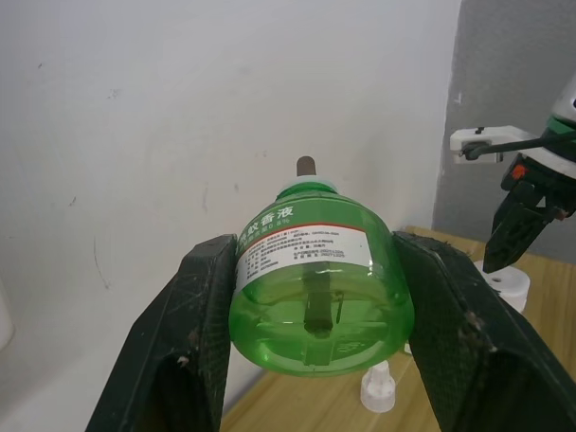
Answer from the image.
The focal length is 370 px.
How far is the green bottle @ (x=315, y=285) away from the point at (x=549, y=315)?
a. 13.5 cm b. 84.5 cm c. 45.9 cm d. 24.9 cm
c. 45.9 cm
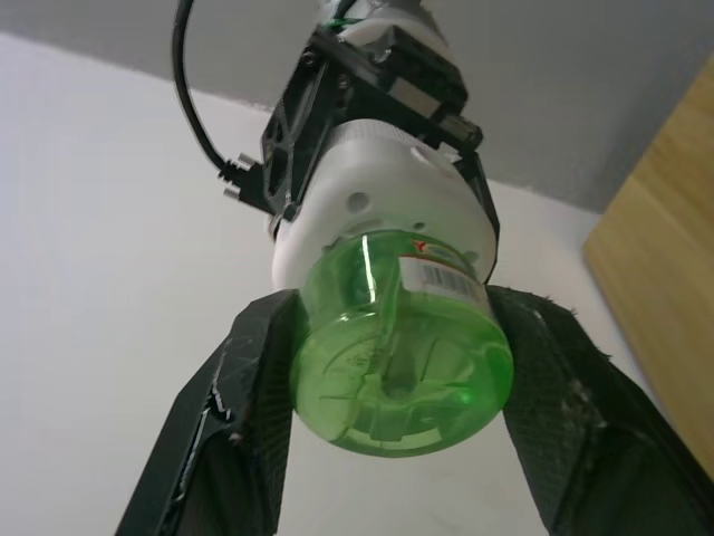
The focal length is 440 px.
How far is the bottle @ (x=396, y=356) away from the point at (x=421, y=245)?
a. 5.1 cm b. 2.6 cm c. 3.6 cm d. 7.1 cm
b. 2.6 cm
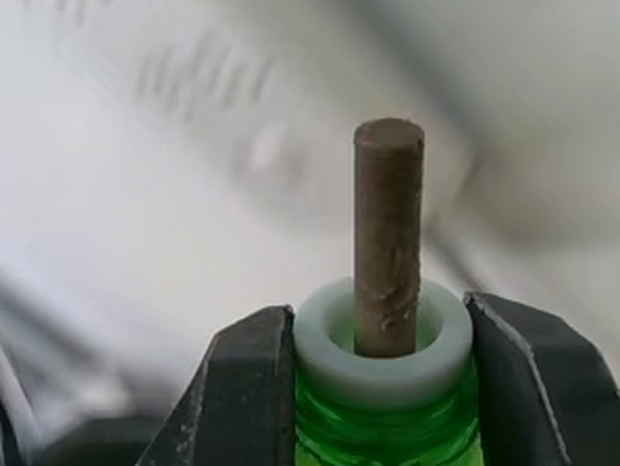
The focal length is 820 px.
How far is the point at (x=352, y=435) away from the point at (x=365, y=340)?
1.1 cm.
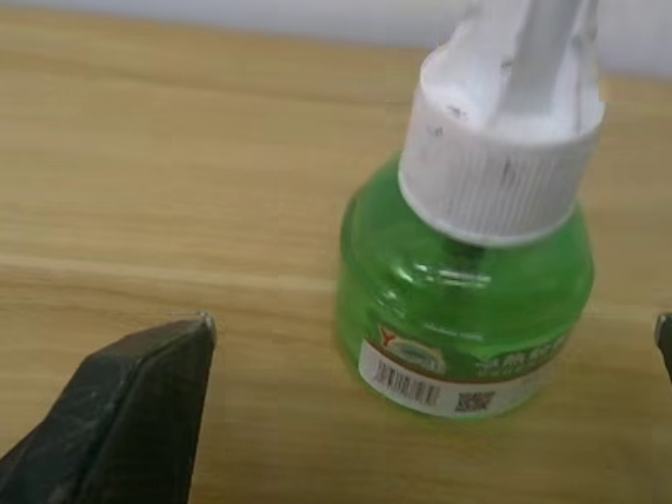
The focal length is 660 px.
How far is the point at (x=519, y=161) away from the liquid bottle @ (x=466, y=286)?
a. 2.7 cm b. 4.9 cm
a. 2.7 cm
